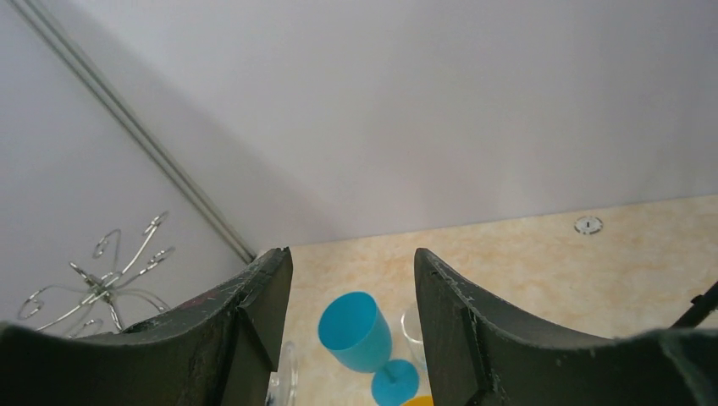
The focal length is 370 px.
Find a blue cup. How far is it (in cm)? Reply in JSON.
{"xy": [350, 321], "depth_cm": 49.0}
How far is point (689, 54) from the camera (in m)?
0.448
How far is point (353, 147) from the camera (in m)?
0.690
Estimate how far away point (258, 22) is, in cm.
57.9
